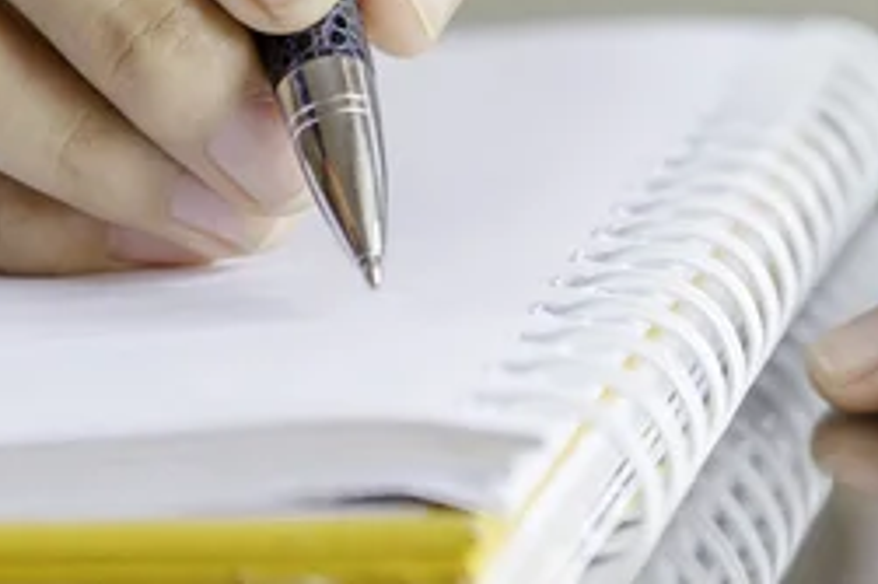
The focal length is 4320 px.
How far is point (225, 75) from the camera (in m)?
0.52
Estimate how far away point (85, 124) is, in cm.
54.1
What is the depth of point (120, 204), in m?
0.54
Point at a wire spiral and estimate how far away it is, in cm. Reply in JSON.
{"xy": [711, 274], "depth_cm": 51.4}
